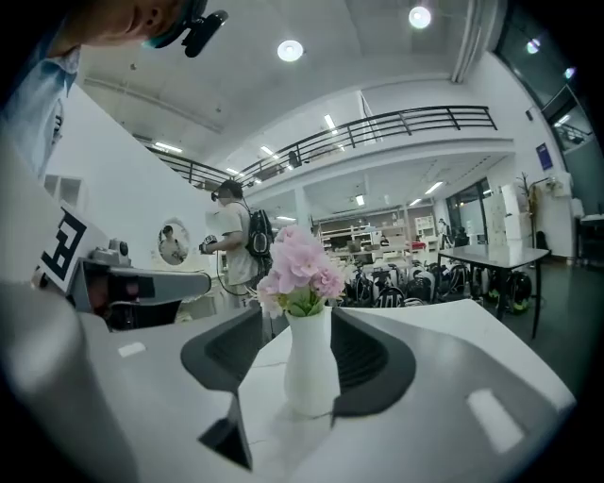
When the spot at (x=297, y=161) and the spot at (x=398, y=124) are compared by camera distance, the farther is the spot at (x=297, y=161).
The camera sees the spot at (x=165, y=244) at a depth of 1.50 meters.
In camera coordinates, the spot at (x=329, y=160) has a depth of 2.76 meters.
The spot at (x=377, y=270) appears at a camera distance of 1.94 meters.
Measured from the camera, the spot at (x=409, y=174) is 2.86 meters away.
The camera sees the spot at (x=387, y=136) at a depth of 2.47 meters.
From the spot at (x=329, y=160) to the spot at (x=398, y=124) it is 1.85 meters.
